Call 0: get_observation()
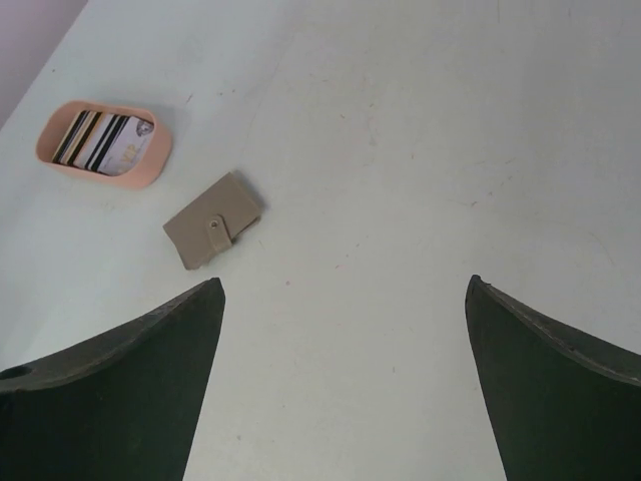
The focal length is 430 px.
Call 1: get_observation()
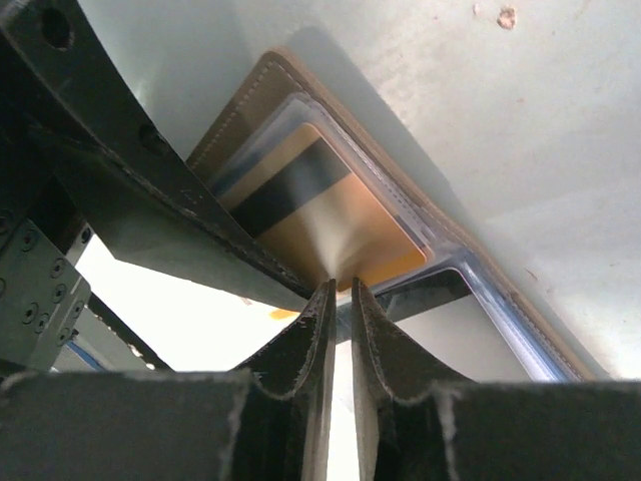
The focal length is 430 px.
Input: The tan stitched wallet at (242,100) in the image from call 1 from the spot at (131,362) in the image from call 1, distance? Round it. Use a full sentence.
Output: The straight-line distance between the tan stitched wallet at (242,100) in the image from call 1 and the spot at (131,362) in the image from call 1 is 23 cm.
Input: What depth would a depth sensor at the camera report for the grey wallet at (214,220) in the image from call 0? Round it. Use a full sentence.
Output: The grey wallet at (214,220) in the image from call 0 sits 51 cm from the camera.
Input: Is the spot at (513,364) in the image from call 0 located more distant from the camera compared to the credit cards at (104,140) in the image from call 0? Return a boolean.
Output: False
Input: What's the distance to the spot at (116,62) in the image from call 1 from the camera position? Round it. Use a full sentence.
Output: The spot at (116,62) in the image from call 1 appears at a camera distance of 14 cm.
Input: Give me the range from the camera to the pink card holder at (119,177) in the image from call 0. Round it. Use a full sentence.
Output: The camera is separated from the pink card holder at (119,177) in the image from call 0 by 55 cm.
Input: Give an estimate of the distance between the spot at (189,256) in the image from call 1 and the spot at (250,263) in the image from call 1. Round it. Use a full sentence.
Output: The direct distance between the spot at (189,256) in the image from call 1 and the spot at (250,263) in the image from call 1 works out to 2 cm.
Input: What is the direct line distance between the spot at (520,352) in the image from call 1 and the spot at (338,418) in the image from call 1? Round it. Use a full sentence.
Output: From the spot at (520,352) in the image from call 1 to the spot at (338,418) in the image from call 1 it is 12 cm.
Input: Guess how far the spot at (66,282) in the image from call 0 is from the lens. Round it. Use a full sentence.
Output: The spot at (66,282) in the image from call 0 lies at roughly 57 cm from the camera.
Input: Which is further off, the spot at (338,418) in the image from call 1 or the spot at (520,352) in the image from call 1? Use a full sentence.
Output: Comparing the spot at (520,352) in the image from call 1 and the spot at (338,418) in the image from call 1, the more distant object is the spot at (338,418) in the image from call 1.
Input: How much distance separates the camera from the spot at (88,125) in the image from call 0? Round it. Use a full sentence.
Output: The camera is separated from the spot at (88,125) in the image from call 0 by 62 cm.
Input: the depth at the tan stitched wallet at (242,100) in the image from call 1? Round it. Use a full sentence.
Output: The camera is separated from the tan stitched wallet at (242,100) in the image from call 1 by 12 cm.
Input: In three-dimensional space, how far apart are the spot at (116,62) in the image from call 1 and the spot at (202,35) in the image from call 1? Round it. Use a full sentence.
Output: The spot at (202,35) in the image from call 1 lies at a distance from the spot at (116,62) in the image from call 1 of about 4 cm.
